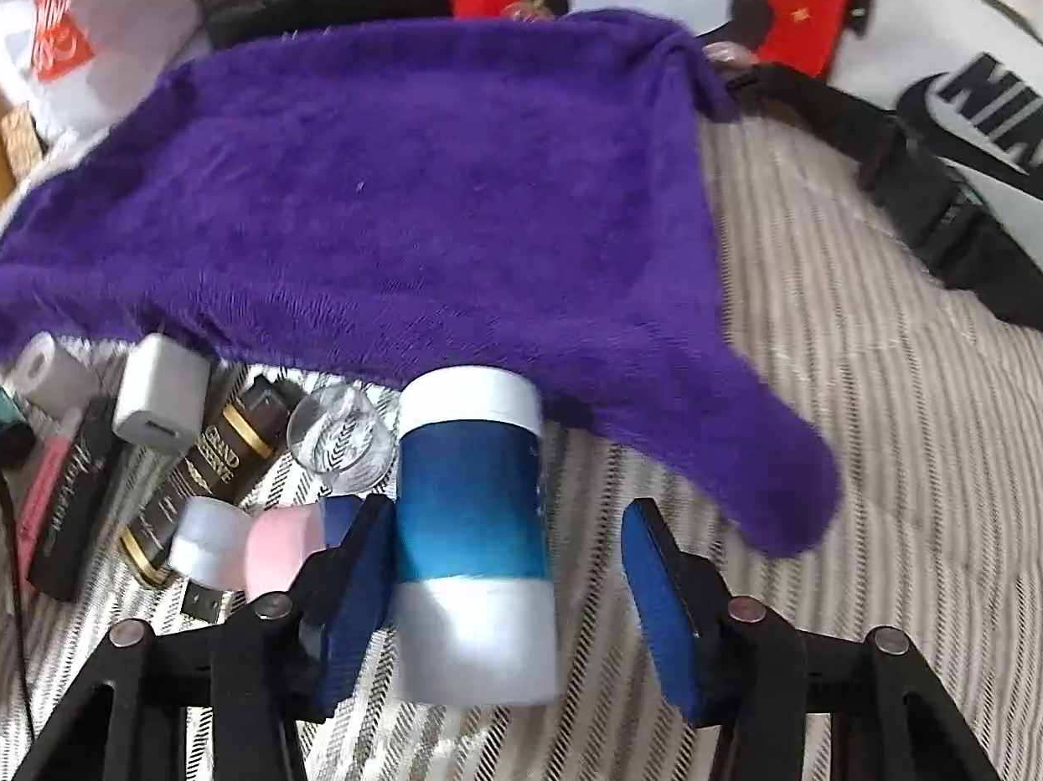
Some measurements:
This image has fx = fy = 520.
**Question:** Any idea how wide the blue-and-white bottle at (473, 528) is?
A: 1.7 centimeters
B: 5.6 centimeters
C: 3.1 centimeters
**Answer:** C

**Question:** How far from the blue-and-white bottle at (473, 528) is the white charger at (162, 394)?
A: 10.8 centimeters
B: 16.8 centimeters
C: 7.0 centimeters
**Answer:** A

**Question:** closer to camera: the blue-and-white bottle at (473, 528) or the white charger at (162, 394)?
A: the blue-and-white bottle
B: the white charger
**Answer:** A

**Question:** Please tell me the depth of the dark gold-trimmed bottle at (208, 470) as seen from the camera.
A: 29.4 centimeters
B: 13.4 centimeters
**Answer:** B

